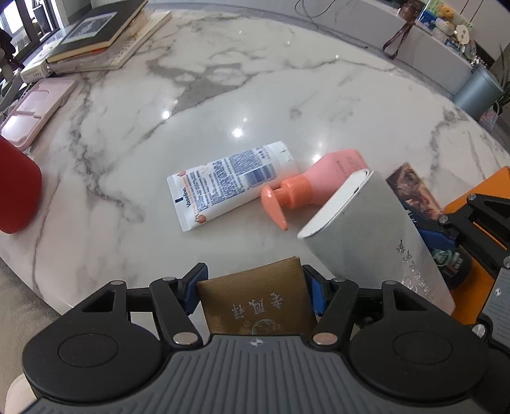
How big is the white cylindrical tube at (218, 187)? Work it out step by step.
Physical size ≈ 11.5 cm
Edges: (174, 205), (293, 158)
Size in the image = sqrt((293 - 174)^2 + (205 - 158)^2) = 128 px
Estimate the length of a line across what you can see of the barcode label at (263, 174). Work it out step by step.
Physical size ≈ 2.5 cm
Edges: (247, 181), (274, 170)
Size in the image = sqrt((274 - 247)^2 + (181 - 170)^2) = 29 px
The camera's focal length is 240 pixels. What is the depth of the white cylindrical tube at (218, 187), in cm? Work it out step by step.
Depth = focal length * physical size / size in the image = 240 * 11.5 / 128 = 21.6 cm
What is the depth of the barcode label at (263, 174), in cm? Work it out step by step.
Depth = focal length * physical size / size in the image = 240 * 2.5 / 29 = 20.7 cm
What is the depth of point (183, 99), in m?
0.260
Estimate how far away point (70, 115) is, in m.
0.241
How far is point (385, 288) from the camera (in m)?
0.086
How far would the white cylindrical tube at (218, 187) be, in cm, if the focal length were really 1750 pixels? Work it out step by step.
Depth = focal length * physical size / size in the image = 1750 * 11.5 / 128 = 157.2 cm
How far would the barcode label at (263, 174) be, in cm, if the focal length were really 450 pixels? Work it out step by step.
Depth = focal length * physical size / size in the image = 450 * 2.5 / 29 = 38.8 cm
